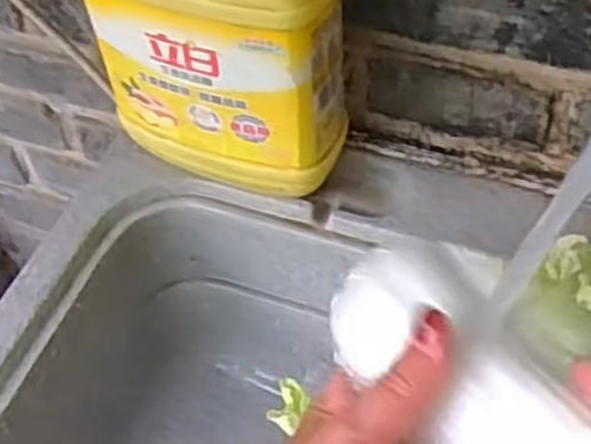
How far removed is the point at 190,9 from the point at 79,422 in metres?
0.281

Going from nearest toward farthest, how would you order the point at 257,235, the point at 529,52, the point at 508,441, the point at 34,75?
the point at 508,441 < the point at 529,52 < the point at 257,235 < the point at 34,75

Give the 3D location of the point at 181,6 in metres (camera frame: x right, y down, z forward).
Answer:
(-0.058, -0.110, 0.428)

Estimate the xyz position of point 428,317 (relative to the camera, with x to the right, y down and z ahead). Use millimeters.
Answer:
(50, 35, 321)

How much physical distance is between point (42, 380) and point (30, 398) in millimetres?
12

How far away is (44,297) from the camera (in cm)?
51.6

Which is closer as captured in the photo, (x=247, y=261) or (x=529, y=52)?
(x=529, y=52)

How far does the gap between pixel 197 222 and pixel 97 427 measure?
0.150 m

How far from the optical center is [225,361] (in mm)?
658

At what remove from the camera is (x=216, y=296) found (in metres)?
0.647

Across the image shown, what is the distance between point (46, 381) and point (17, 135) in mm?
311

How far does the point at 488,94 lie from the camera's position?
500 millimetres

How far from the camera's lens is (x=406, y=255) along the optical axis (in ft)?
1.207

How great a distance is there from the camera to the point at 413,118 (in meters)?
0.540

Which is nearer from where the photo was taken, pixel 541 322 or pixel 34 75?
pixel 541 322

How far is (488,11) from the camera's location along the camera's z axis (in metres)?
0.453

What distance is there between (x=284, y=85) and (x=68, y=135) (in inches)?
12.74

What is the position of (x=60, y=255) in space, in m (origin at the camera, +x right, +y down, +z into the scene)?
(-0.145, 0.020, 0.532)

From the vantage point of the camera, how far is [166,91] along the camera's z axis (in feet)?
1.605

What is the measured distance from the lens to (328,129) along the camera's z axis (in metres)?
0.498

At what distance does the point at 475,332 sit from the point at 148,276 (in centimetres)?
30.5

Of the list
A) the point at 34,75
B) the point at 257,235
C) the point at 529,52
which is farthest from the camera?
the point at 34,75

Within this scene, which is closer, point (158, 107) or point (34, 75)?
point (158, 107)
